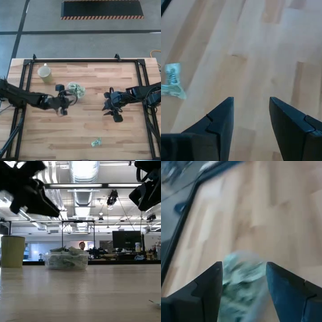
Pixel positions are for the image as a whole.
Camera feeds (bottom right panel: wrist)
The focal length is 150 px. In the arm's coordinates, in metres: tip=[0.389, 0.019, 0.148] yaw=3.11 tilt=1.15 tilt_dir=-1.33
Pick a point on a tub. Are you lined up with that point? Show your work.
Tub: at (241, 275)
Going straight down, the gripper lands at: (291, 314)
Gap right in the picture ≈ -0.047 m
Gap up in the picture ≈ 0.049 m
Picture right, in the arm's axes = (cos(yaw), sin(yaw)) = (cos(3.11), sin(3.11)) = (-1.000, 0.032)
Picture up, in the arm's axes = (-sin(yaw), cos(yaw)) = (-0.032, -1.000)
Move = gap right * picture right + gap up * picture up = -0.047 * (-1.000, 0.032) + 0.049 * (-0.032, -1.000) = (0.045, -0.051) m
Goal = tip + move = (0.389, 0.019) + (0.045, -0.051) = (0.434, -0.032) m
Distance to move = sqrt(0.045^2 + (-0.051)^2) = 0.068 m
Lined up (within 0.02 m)? 0.068 >= 0.02, so no
